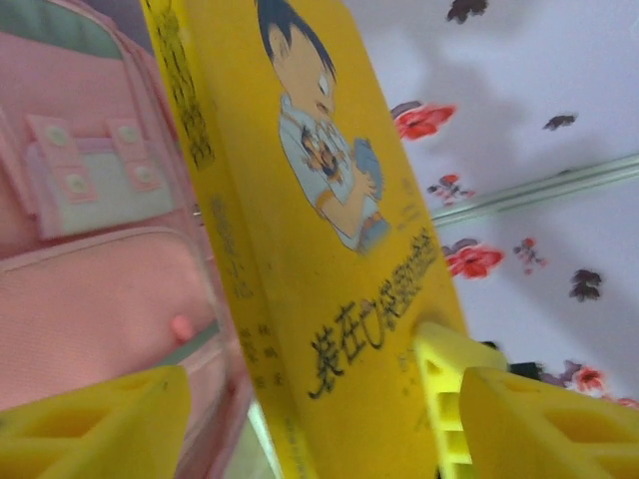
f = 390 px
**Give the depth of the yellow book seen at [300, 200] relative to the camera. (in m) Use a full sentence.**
Judging by eye, the yellow book seen at [300, 200] is 0.11 m from the camera.

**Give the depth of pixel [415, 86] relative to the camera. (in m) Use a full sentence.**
Judging by eye, pixel [415, 86] is 0.51 m from the camera.

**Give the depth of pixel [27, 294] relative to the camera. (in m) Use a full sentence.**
Judging by eye, pixel [27, 294] is 0.21 m from the camera.

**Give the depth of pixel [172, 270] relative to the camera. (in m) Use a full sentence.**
Judging by eye, pixel [172, 270] is 0.30 m from the camera.

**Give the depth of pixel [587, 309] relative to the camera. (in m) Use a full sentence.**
Judging by eye, pixel [587, 309] is 0.64 m from the camera.

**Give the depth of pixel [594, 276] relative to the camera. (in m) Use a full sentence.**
Judging by eye, pixel [594, 276] is 0.65 m from the camera.

